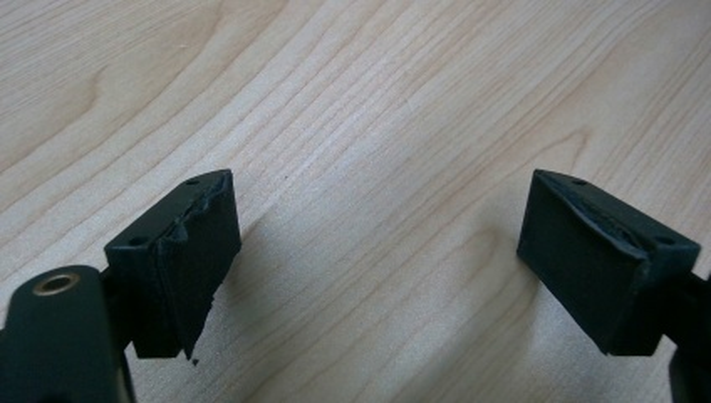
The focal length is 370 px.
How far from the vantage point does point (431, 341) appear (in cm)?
9.1

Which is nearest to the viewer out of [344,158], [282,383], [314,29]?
[282,383]

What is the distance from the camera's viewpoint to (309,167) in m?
0.111

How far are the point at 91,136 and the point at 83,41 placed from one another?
0.144 feet

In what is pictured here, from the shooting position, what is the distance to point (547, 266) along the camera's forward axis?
0.083 meters

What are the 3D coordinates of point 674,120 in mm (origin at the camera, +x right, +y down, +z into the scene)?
(105, -27, 119)

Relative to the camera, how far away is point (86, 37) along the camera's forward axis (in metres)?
0.132

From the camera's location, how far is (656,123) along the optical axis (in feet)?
0.388

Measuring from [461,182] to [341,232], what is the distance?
0.129 feet

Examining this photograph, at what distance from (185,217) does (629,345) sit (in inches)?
3.34

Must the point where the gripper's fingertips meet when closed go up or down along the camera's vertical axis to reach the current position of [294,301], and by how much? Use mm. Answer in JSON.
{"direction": "down", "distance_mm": 24}

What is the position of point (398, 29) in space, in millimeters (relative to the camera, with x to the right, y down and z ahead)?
(16, -64, 135)

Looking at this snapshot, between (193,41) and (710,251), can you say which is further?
(193,41)

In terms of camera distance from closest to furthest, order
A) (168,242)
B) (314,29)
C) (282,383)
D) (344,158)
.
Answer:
(168,242) → (282,383) → (344,158) → (314,29)

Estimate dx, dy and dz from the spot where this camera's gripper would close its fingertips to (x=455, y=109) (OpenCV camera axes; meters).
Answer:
(0.023, -0.032, 0.008)

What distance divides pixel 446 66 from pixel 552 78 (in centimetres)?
3.7

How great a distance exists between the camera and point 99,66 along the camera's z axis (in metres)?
0.127

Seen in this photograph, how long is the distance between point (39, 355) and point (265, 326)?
5.0cm

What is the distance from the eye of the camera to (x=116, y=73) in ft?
0.411

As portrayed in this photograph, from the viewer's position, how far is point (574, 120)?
0.119 metres

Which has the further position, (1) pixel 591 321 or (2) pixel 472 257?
(2) pixel 472 257

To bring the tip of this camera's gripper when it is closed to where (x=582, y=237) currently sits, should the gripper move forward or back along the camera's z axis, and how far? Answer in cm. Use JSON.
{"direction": "back", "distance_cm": 4.0}

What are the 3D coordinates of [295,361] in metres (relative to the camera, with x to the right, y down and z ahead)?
(-0.015, 0.039, 0.089)

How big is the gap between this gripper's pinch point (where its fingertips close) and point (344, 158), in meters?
0.020

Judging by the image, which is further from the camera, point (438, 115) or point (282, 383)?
point (438, 115)

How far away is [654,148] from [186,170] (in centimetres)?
14.6

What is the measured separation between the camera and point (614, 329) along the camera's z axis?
65 mm
